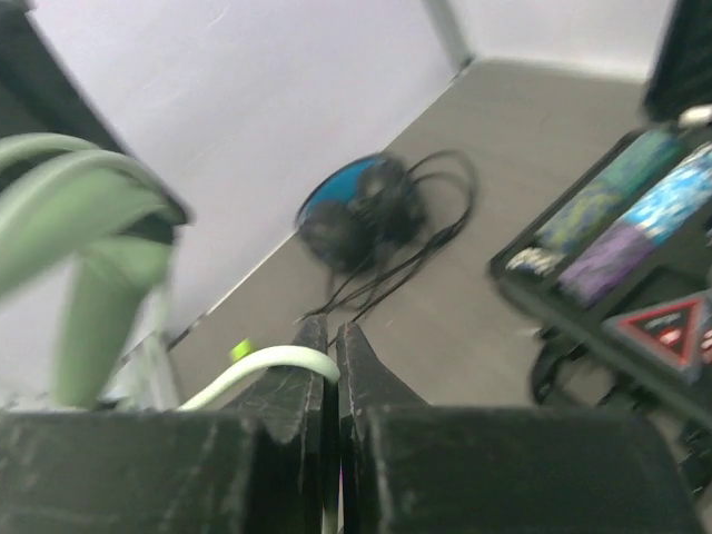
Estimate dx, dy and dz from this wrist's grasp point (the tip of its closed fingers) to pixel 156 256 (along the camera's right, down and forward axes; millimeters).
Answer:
(-104, -26, 117)

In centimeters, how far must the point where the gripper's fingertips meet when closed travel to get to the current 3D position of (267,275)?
62.0

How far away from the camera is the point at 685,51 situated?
437 millimetres

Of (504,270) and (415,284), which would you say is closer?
(504,270)

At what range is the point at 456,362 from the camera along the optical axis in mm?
478

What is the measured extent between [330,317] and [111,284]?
0.367 meters

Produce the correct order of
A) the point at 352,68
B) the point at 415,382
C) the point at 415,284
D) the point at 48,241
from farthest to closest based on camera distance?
the point at 352,68 → the point at 415,284 → the point at 415,382 → the point at 48,241

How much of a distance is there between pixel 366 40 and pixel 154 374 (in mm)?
640

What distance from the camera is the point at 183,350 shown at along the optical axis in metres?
0.752

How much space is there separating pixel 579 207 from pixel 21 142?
1.343 ft

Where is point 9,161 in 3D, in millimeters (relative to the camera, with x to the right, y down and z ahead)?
(-143, -44, 194)

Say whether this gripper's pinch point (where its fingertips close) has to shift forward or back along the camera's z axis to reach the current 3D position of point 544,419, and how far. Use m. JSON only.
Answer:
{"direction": "back", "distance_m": 0.114}

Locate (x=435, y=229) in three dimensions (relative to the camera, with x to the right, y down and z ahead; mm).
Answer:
(100, -47, 613)

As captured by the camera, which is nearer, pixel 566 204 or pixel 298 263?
pixel 566 204

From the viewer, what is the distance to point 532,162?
59.5 centimetres

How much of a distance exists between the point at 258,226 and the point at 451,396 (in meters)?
0.505

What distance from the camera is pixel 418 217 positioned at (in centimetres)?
62.3

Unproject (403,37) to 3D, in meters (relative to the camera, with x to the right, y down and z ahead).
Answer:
(0.080, -0.389, 0.820)

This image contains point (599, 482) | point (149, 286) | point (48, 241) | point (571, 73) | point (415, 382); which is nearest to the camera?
point (599, 482)

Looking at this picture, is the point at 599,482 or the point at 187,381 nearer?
the point at 599,482

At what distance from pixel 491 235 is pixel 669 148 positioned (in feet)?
0.620

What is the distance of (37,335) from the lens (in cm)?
74.6

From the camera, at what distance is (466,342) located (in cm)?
48.6

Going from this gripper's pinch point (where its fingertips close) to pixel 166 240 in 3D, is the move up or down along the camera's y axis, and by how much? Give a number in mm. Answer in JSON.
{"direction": "up", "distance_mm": 34}

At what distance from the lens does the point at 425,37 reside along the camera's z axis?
840 mm

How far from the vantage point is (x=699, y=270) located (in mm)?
356

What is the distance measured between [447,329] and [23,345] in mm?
670
